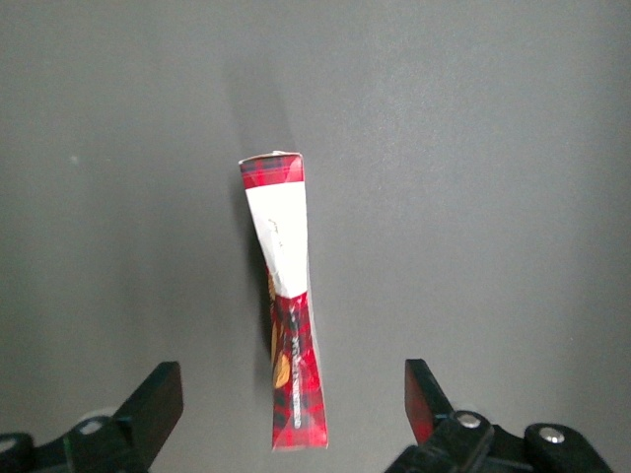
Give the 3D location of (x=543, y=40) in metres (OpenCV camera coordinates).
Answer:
(0.201, -0.179, 0.339)

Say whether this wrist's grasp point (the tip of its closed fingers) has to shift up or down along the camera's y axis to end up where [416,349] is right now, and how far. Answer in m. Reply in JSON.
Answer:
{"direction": "down", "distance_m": 0.054}

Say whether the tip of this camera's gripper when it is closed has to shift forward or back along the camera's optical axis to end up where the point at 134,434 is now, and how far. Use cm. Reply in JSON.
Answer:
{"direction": "back", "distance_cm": 5.1}

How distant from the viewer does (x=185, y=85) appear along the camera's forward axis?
33.5 cm

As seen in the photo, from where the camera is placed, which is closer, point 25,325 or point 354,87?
point 354,87

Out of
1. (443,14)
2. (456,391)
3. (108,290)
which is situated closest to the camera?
(443,14)

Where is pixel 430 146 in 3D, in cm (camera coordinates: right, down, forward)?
(10.2, -8.7, 34.9)

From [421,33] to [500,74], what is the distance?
80mm

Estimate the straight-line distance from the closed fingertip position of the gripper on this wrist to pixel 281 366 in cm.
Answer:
11.3

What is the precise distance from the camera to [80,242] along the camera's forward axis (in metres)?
0.353

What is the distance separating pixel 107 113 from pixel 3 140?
0.096 m

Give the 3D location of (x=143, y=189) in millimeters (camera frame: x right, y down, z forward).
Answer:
(-160, -47, 348)

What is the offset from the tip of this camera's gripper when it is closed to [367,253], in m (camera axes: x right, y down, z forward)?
(0.058, -0.041, 0.199)

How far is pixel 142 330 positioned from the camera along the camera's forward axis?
36.7 cm

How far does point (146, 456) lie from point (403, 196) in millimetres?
292

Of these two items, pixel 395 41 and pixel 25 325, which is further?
pixel 25 325

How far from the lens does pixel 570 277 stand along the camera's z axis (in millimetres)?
372

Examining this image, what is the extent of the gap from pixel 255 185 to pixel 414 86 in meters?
0.187

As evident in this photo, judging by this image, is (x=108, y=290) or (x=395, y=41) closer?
(x=395, y=41)

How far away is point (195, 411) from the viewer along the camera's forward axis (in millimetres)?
381

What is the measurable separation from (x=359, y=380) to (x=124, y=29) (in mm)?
387

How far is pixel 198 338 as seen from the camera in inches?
14.57

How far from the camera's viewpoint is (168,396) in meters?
0.136

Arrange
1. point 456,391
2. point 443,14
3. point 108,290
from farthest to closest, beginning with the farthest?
point 456,391
point 108,290
point 443,14

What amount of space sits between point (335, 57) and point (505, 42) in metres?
0.152

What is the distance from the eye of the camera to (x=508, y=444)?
101 mm

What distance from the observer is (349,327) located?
37.3 centimetres
